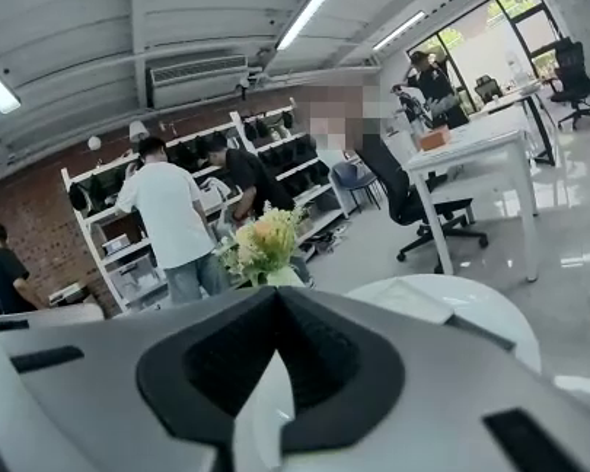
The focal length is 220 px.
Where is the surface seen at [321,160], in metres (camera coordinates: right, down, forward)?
(0.385, -1.049, 2.955)

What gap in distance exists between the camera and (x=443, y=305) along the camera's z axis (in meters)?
0.322

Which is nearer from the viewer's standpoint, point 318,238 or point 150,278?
point 150,278

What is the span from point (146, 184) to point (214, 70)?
189.4 cm

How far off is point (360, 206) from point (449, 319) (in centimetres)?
316.0

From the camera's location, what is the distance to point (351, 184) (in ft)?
10.226

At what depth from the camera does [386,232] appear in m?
2.310

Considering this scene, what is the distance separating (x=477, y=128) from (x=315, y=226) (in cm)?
224.4

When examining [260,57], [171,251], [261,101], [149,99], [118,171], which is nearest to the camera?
[171,251]

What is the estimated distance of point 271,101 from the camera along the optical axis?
3.222 metres

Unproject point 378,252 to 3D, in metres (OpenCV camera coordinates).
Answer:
(0.781, 0.175, 2.058)

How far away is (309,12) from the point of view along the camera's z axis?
1.519 m

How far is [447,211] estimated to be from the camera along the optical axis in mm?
1240

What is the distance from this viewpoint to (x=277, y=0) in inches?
60.72

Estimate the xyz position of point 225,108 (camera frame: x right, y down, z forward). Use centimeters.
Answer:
(-107.1, -191.1, 282.9)

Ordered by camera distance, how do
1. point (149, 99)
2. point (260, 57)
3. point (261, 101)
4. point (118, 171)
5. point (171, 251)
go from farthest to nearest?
point (261, 101)
point (260, 57)
point (149, 99)
point (118, 171)
point (171, 251)

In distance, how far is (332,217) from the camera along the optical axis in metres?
3.071

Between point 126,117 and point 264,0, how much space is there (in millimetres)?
2224

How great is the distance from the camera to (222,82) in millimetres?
2392

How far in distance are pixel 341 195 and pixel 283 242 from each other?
9.489ft

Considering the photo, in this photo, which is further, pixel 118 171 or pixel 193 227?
pixel 118 171

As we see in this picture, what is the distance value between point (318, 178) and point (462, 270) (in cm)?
216.1
